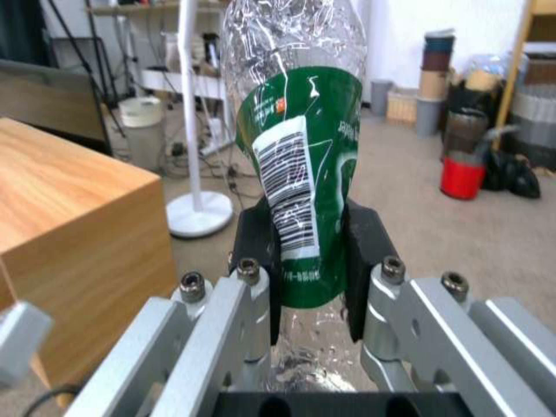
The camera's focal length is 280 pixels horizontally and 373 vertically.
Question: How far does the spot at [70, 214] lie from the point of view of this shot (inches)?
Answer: around 20.5 in

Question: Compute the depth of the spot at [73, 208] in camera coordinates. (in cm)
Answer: around 53.6 cm

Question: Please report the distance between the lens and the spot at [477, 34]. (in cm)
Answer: around 249.6 cm

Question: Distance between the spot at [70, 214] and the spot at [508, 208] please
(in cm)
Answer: around 178.7 cm

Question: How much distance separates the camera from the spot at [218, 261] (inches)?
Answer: around 43.0 in

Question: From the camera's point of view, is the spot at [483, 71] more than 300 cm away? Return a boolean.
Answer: false

